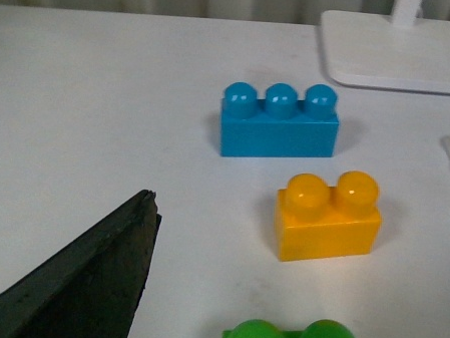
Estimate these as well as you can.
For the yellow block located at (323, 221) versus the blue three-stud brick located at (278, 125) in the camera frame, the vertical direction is down.
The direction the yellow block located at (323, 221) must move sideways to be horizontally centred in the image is left.
